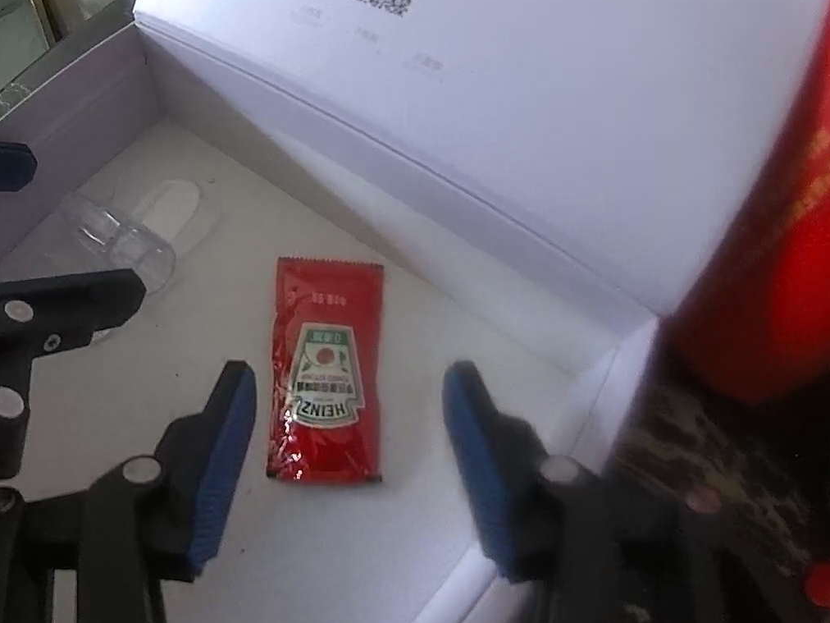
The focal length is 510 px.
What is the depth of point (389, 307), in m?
0.17
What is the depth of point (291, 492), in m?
0.14
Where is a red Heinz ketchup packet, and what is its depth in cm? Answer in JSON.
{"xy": [327, 305], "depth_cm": 16.9}
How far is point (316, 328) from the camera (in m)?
0.16
